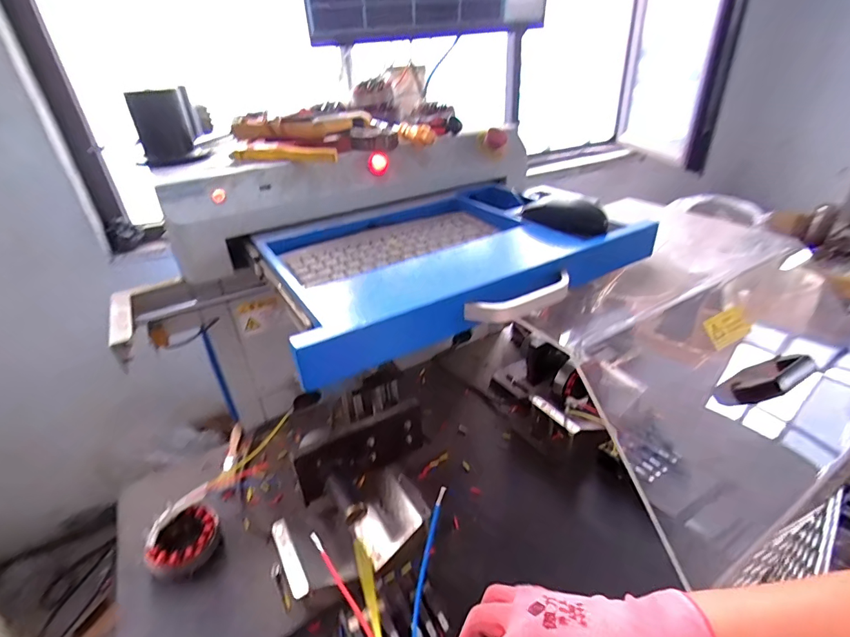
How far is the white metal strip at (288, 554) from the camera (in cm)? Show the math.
Opposite edges: (276, 521), (302, 597)
Actual size: about 9.6 cm
Apparent size = sqrt((302 - 276)^2 + (597 - 521)^2) = 80 px
Focal length: about 430 px
Distance = focal length * actual size / apparent size = 430 * 9.6 / 80 = 51.6 cm
